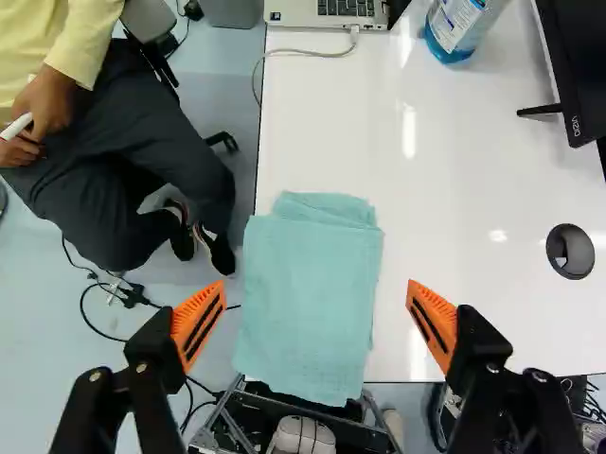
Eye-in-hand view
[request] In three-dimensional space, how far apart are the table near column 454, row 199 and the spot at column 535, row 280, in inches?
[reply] 6.8 in
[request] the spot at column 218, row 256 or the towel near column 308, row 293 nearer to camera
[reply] The towel near column 308, row 293
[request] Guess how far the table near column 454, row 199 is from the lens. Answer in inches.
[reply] 14.1 in
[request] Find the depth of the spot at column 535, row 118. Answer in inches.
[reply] 15.3 in
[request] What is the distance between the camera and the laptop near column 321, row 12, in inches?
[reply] 15.5 in
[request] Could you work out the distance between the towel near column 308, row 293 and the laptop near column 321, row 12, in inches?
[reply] 19.2 in
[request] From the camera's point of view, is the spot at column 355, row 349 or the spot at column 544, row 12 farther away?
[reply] The spot at column 544, row 12
